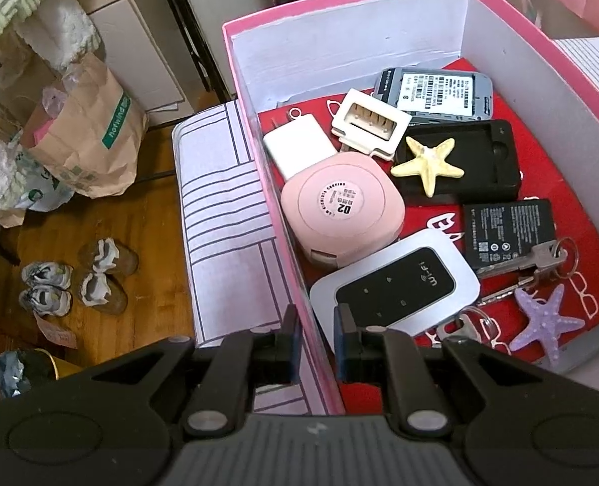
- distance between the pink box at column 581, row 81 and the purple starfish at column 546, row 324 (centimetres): 15
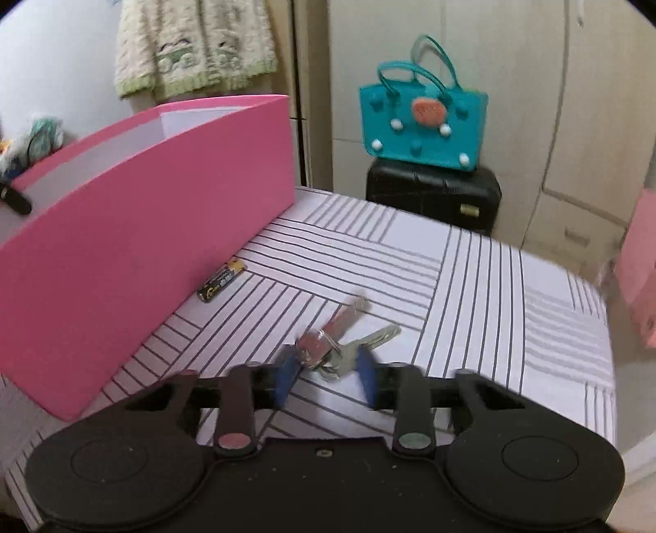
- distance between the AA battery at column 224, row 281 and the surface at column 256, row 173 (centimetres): 9
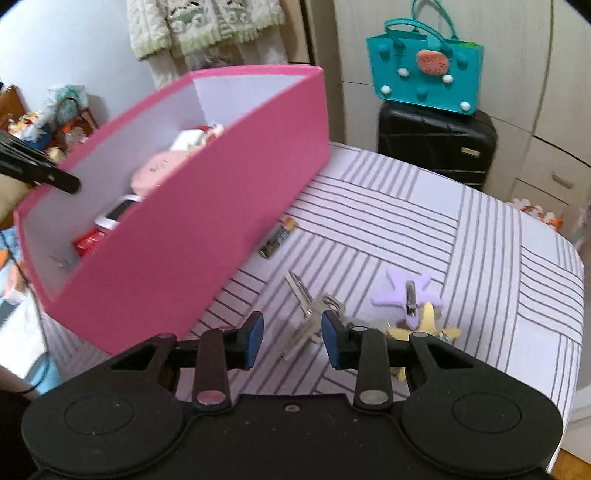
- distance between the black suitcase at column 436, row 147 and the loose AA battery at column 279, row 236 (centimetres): 63
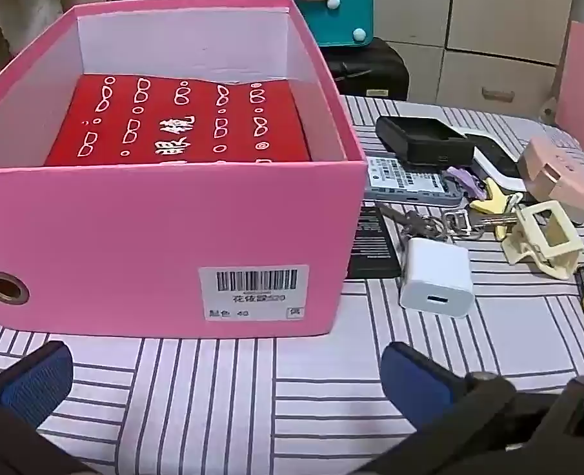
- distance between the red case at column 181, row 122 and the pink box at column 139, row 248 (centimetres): 21
